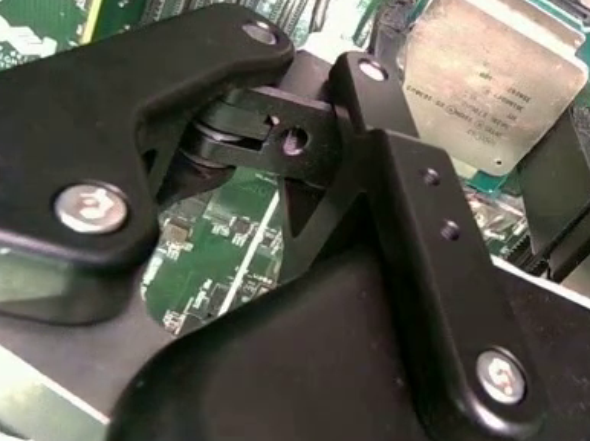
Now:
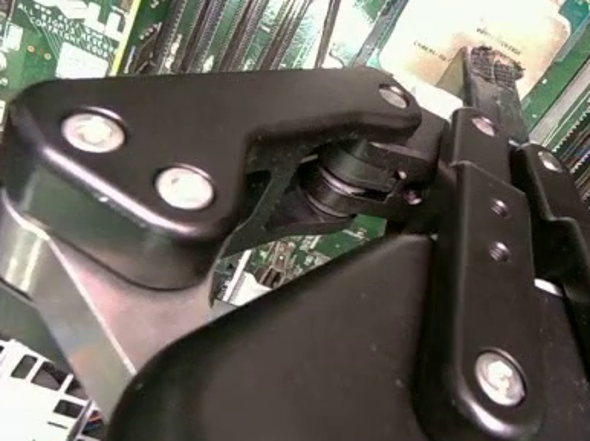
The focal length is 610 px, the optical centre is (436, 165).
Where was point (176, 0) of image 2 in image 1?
hidden
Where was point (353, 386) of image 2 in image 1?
on the gripper
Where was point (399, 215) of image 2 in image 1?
moved
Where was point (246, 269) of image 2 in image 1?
hidden
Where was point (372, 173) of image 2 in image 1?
moved
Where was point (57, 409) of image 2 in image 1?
out of view
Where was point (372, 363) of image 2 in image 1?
on the gripper
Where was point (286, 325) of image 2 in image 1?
on the gripper
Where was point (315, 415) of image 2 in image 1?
on the gripper
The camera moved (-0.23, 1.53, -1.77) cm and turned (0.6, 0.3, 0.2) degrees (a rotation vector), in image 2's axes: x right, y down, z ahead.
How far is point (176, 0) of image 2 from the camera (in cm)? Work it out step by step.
Match in image 1: hidden, so can't triangulate
Estimated depth ~ 16.3 cm
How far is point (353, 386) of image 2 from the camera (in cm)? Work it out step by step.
Match in image 1: it moves with the camera, so can't triangulate
Estimated depth ~ 6.4 cm
